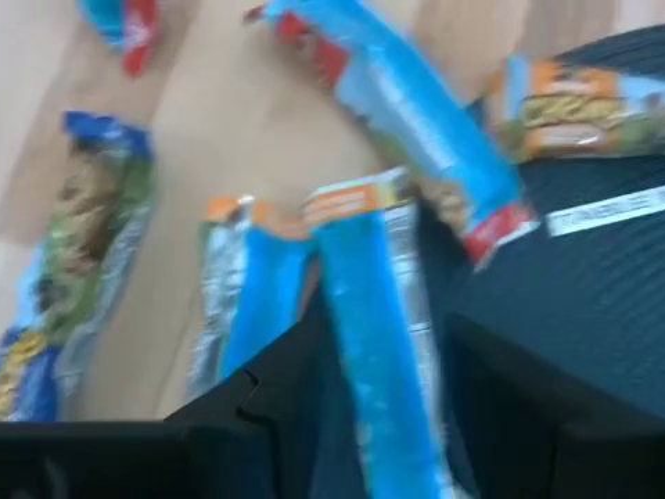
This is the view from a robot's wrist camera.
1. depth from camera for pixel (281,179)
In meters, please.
approximately 0.180 m
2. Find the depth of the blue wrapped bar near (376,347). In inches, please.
approximately 6.0 in
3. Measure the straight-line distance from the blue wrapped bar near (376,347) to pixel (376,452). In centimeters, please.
approximately 3.4 cm
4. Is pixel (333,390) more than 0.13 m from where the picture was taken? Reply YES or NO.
YES
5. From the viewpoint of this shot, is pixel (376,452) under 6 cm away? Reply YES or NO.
NO
